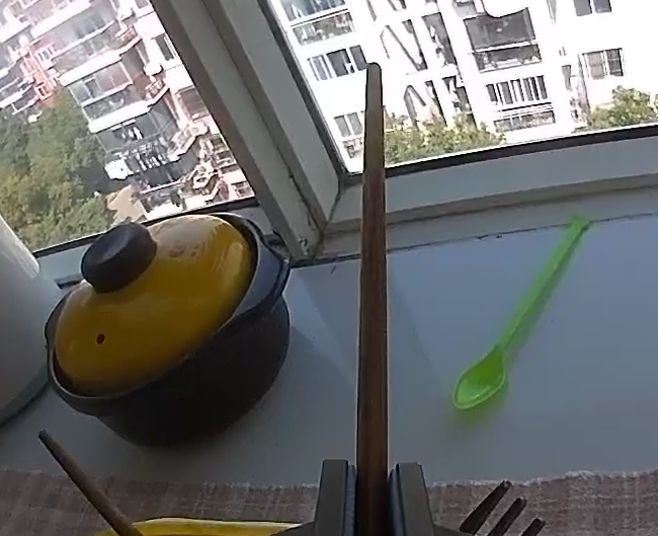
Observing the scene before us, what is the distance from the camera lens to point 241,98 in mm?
424

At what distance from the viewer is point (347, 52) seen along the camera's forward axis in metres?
0.43

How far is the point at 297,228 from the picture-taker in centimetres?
47.6

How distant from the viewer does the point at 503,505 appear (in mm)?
271

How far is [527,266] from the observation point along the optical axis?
1.285ft

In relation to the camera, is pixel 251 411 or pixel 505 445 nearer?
pixel 505 445

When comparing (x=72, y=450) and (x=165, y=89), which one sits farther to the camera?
(x=165, y=89)

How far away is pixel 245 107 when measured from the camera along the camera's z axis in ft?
1.40

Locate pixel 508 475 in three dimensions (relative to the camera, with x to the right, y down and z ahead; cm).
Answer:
(8.8, 10.1, 28.5)

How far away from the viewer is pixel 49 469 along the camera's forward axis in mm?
422

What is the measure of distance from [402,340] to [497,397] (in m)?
0.08

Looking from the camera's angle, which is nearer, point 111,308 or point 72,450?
point 111,308

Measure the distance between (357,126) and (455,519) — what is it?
303mm

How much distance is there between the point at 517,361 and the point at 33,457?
37.0cm

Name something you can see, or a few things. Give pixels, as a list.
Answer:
- long brown chopstick (373, 270)

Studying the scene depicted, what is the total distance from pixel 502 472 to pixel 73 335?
0.864 feet

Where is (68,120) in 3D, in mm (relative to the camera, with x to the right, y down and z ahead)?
(-241, -139, 532)

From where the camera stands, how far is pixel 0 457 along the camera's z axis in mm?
457
